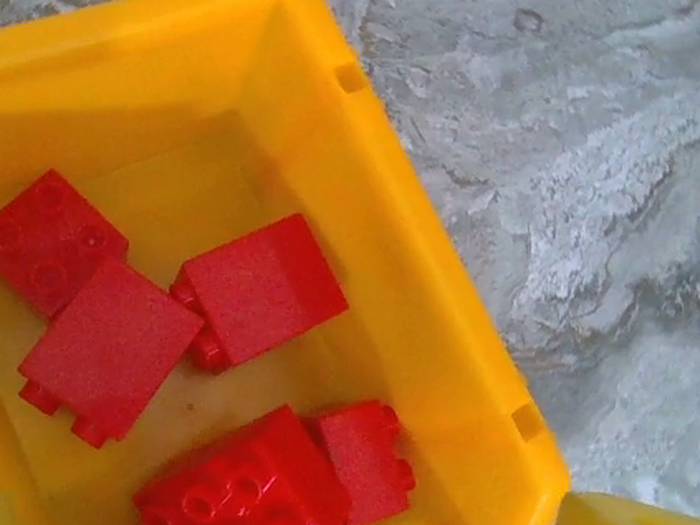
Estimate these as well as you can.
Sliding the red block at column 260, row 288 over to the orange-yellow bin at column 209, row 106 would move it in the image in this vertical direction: up.
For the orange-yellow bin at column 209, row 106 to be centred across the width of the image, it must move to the right.
